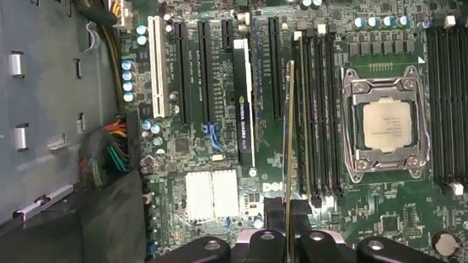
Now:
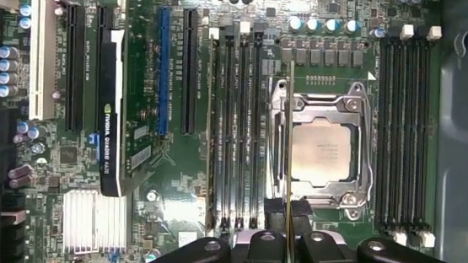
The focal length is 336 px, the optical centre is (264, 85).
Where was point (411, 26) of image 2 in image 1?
[452, 17]
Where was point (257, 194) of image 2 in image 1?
[338, 163]
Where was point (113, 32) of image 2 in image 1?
[235, 41]
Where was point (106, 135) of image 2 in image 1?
[242, 119]
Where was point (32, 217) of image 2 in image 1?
[157, 198]
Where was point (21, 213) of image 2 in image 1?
[149, 195]
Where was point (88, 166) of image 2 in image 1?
[199, 153]
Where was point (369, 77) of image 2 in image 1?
[419, 61]
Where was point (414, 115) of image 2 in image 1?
[458, 89]
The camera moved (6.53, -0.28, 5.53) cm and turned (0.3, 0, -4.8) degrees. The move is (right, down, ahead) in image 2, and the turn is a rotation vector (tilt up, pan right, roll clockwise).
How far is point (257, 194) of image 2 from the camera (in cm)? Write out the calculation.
Same point in image 1: (338, 163)
Lens distortion: small
Without the rotation = (338, 163) rotated by (-0.3, 0, 4.8) degrees = (331, 171)
Parallax in x = 331 − 257 = 74 px
Pixels from centre = 331 − 264 = 67 px
Depth = (focal length × move right − pixels from centre × move ahead) / parallax = (336 × 6.53 − 67 × 5.53) / 74 = (2194.08 − 370.51) / 74 = 1823.57 / 74 = 24.6 cm
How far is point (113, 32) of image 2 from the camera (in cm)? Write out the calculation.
Same point in image 1: (235, 41)
Lens distortion: small
Without the rotation = (235, 41) rotated by (-0.3, 0, 4.8) degrees = (239, 41)
Parallax in x = 239 − 113 = 126 px
Pixels from centre = 239 − 264 = -25 px
Depth = (focal length × move right − pixels from centre × move ahead) / parallax = (336 × 6.53 − (-25) × 5.53) / 126 = (2194.08 − (-138.25)) / 126 = 2332.33 / 126 = 18.5 cm
